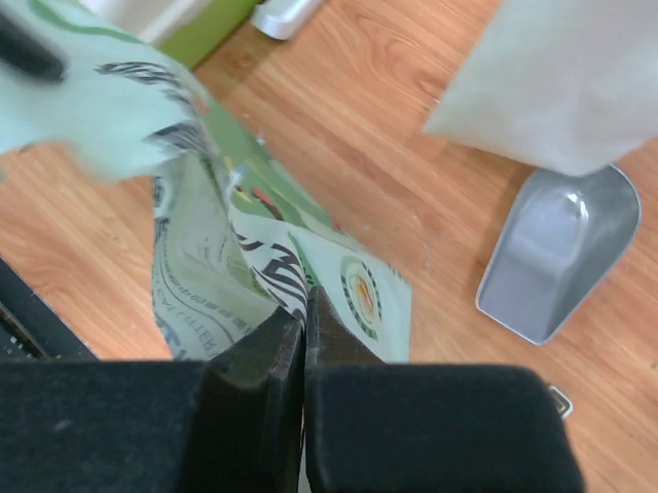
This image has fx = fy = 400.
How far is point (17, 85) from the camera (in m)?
0.100
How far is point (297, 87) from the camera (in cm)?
35.8
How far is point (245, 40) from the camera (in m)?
0.371
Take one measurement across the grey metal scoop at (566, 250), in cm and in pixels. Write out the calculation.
Actual size ≈ 7.6 cm
Endpoints: (510, 213), (604, 276)
Apparent size = √((604 - 510)² + (276 - 213)²) = 113 px
